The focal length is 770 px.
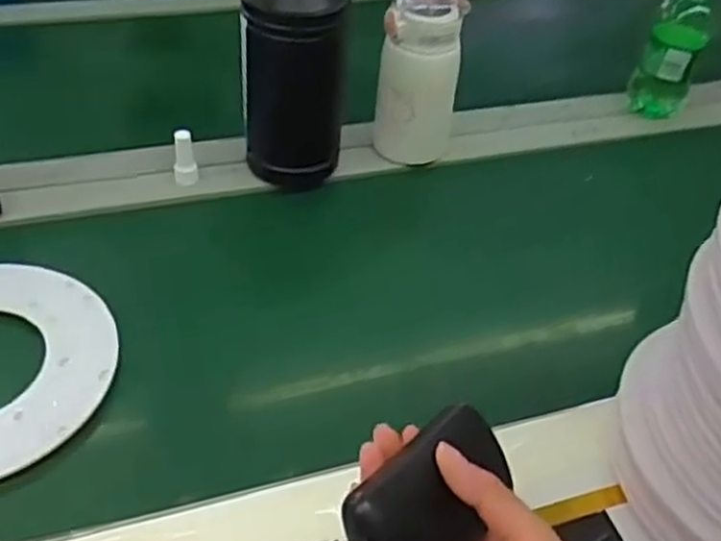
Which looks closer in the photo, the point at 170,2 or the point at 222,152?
the point at 222,152

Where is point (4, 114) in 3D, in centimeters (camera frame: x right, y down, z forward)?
(-50.6, -22.1, 108.0)

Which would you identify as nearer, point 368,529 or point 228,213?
point 368,529

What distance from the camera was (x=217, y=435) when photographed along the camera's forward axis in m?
0.54

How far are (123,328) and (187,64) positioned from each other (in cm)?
70.0

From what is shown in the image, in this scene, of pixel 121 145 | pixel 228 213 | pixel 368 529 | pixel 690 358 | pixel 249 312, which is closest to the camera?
pixel 368 529

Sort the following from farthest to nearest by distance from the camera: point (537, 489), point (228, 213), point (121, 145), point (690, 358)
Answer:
point (121, 145) > point (228, 213) > point (537, 489) > point (690, 358)

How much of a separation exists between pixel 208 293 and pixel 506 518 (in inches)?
13.22

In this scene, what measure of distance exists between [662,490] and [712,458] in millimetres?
44

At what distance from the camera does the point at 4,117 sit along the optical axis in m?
1.08

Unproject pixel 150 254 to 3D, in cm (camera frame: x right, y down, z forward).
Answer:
(-17.2, -1.3, 62.5)

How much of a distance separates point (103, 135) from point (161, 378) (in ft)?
2.41

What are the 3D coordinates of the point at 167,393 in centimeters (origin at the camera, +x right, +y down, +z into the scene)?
(-13.7, 8.7, 54.3)

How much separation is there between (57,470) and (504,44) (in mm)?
1570

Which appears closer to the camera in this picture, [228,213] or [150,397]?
[150,397]

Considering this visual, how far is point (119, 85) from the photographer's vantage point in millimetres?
1140

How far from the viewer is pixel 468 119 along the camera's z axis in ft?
2.77

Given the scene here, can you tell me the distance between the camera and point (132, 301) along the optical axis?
57.9 cm

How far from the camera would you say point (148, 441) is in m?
0.52

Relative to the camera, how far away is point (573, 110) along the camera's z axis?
860 millimetres

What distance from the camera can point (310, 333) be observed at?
59.5cm

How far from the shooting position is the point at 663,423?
434mm

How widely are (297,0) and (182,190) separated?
197 mm
